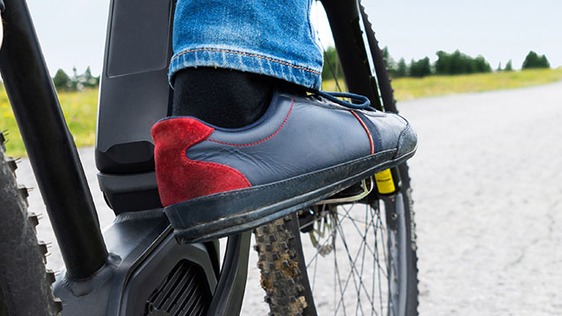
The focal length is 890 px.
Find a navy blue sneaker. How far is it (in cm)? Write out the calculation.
Location: (271, 161)
Endpoints: (159, 190), (411, 127)
Apparent size = √((411 − 159)² + (190 − 127)²) = 260 px
Actual size ≈ 24.9 cm
Depth = focal length × actual size / apparent size = 890 × 24.9 / 260 = 85.2 cm
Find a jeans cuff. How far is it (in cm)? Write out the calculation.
Location: (245, 64)
Endpoints: (173, 56), (319, 74)
Apparent size = √((319 − 173)² + (74 − 56)²) = 147 px
Actual size ≈ 13.9 cm
Depth = focal length × actual size / apparent size = 890 × 13.9 / 147 = 84.2 cm
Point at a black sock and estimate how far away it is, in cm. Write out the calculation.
Location: (225, 95)
Endpoints: (172, 96), (303, 91)
Apparent size = √((303 − 172)² + (96 − 91)²) = 131 px
Actual size ≈ 12.6 cm
Depth = focal length × actual size / apparent size = 890 × 12.6 / 131 = 85.6 cm
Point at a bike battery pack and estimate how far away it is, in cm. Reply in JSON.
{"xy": [137, 56], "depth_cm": 102.0}
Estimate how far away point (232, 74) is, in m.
0.846
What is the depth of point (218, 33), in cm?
83.0
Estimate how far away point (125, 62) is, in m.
1.023
